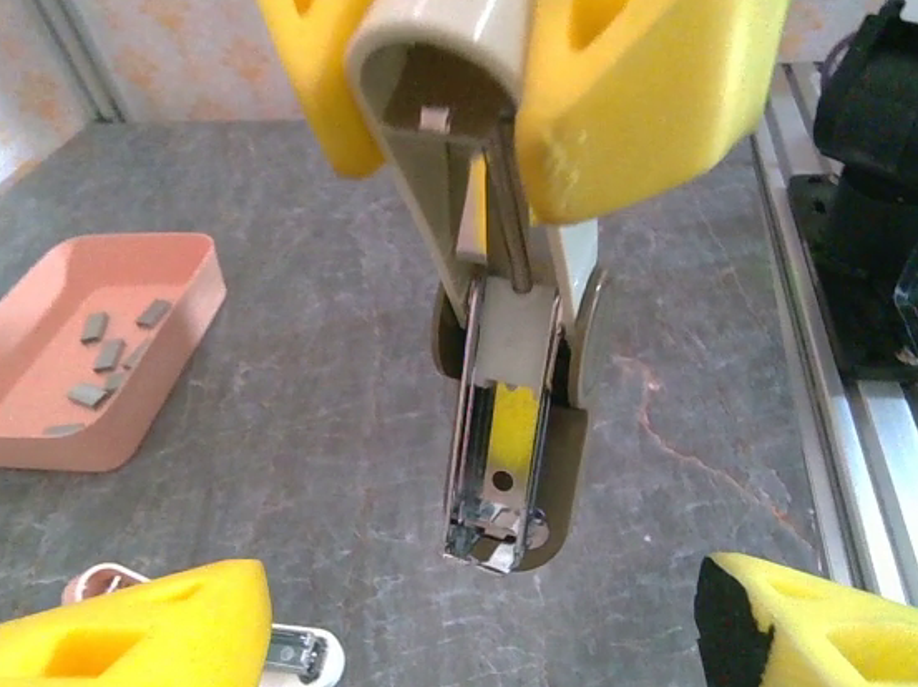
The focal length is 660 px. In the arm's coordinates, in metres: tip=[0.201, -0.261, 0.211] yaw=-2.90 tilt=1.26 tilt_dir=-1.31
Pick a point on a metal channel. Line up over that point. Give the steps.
Metal channel: at (917, 472)
Spot straight below the gripper: below the image
Error right in the image ~ 0.195 m
Error up in the image ~ 0.144 m
Image right, in the arm's axes = (cos(yaw), sin(yaw)) = (cos(-2.90), sin(-2.90)) = (-0.971, -0.239)
Image up, in the arm's axes = (-sin(yaw), cos(yaw)) = (0.239, -0.971)
Move = error right * image right + error up * image up = 0.195 * (-0.971, -0.239) + 0.144 * (0.239, -0.971) = (-0.155, -0.186) m
Target = tip + move = (0.201, -0.261) + (-0.155, -0.186) = (0.046, -0.447) m
Length of the move = sqrt((-0.155)**2 + (-0.186)**2) = 0.242 m
Already lined up (within 0.02 m)? 0.242 >= 0.02, so no
